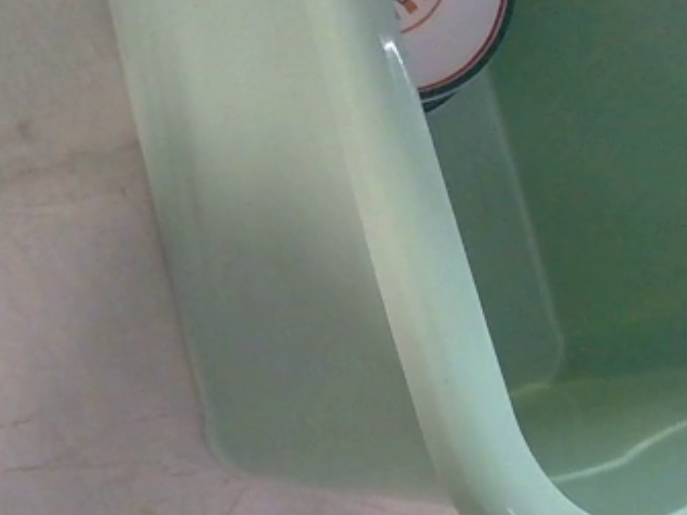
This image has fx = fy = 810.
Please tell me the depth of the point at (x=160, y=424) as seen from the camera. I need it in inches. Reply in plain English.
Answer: In camera coordinates, the point at (x=160, y=424) has a depth of 11.9in.
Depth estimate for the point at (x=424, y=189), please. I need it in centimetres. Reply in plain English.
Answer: From the lens, the point at (x=424, y=189) is about 14.9cm away.
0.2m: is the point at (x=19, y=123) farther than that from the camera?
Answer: Yes
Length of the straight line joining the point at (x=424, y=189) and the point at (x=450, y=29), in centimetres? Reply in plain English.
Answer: The distance from the point at (x=424, y=189) to the point at (x=450, y=29) is 23.8cm.
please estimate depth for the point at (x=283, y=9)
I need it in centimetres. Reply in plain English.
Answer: Measured from the camera, the point at (x=283, y=9) is 19.3cm away.
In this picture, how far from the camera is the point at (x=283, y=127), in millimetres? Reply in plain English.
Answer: The camera is separated from the point at (x=283, y=127) by 205mm.
